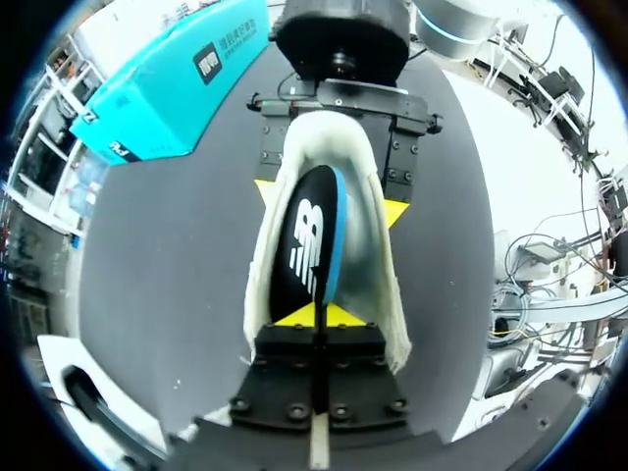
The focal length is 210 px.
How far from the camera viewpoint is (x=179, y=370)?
0.517ft

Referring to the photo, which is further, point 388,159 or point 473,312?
point 473,312

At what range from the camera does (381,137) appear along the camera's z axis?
0.744ft

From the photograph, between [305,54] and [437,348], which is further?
[437,348]

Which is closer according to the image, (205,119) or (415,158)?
(415,158)

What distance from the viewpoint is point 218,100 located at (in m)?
0.256

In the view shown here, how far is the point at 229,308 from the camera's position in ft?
0.590

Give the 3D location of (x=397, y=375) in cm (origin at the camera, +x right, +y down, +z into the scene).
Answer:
(7.7, 14.1, 15.4)

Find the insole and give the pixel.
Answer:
(309, 235)

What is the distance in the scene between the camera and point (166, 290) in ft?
0.611

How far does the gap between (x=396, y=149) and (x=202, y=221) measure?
20.7 cm

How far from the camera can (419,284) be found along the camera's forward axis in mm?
178

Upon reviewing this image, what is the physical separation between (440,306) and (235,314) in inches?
7.98

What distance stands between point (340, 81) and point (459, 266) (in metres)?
0.204

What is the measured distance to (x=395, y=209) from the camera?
14.2 cm

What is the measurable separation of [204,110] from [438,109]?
0.359 meters

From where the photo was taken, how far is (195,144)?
24.0 centimetres

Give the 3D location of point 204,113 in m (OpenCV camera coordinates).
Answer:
(-0.169, -0.174, 0.236)
